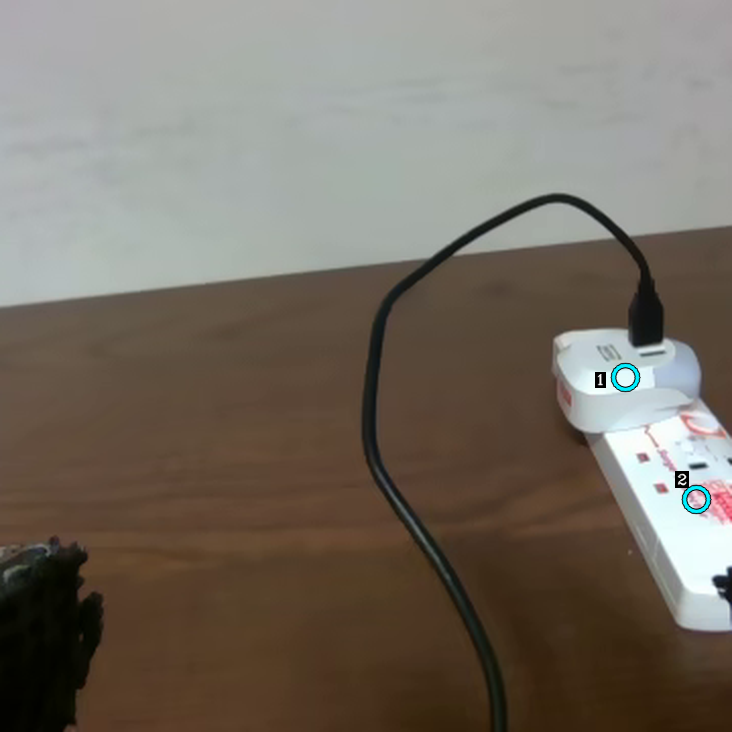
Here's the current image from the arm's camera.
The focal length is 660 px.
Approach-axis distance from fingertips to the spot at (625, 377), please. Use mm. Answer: About 223 millimeters
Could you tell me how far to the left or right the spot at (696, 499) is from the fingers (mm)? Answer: Right 132 millimeters
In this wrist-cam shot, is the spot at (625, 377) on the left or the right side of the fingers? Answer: Right
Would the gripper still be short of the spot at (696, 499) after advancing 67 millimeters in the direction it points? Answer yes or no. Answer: Yes
